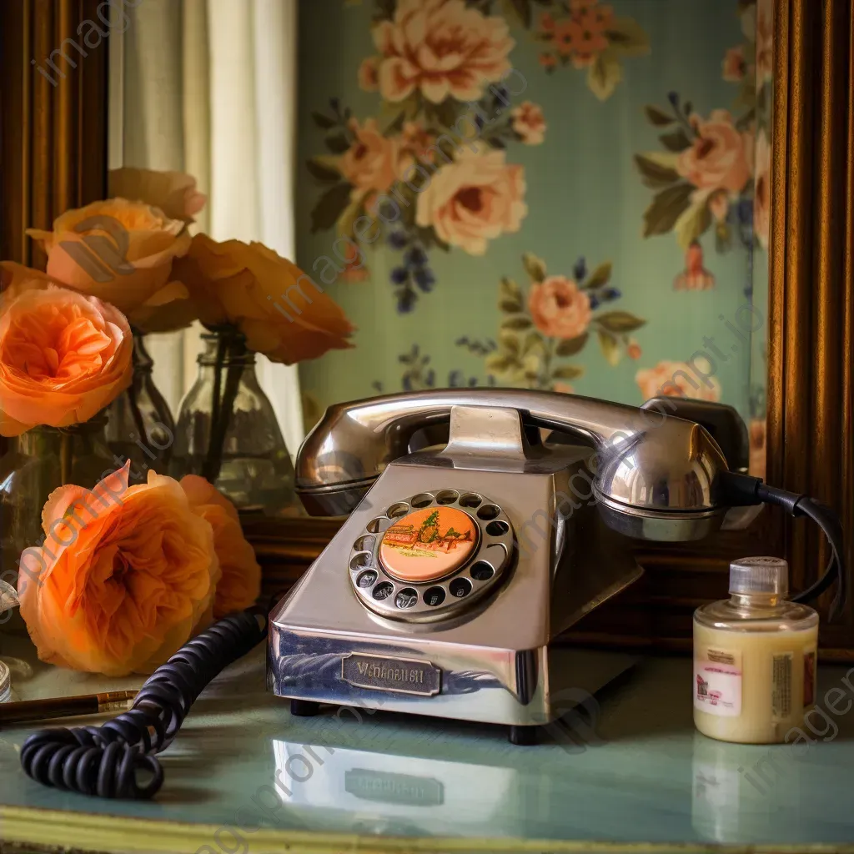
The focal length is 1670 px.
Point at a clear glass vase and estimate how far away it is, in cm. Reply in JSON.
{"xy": [233, 430], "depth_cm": 116.1}
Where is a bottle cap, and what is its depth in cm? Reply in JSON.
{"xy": [759, 575], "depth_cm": 86.3}
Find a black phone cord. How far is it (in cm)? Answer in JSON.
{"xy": [142, 721], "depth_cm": 83.5}
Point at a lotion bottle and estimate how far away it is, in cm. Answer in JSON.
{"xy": [753, 656], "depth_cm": 84.9}
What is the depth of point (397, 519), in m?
0.924
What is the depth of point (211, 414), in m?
1.166
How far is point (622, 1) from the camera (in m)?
1.065
